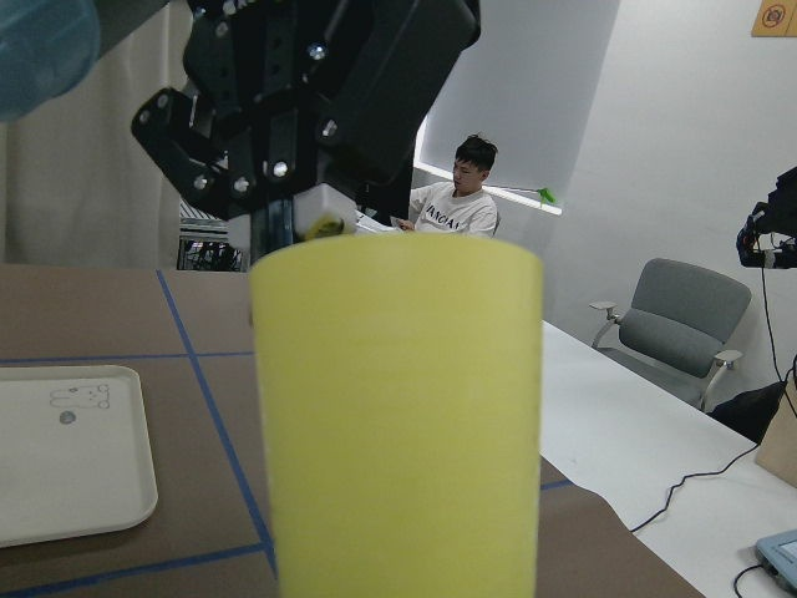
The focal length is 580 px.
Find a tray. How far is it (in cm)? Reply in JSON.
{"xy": [76, 457], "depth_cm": 59.6}
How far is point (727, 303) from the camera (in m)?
2.335
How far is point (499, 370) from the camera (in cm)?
13.5
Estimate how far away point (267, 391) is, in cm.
14.5
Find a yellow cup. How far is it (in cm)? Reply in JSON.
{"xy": [396, 341], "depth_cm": 12.7}
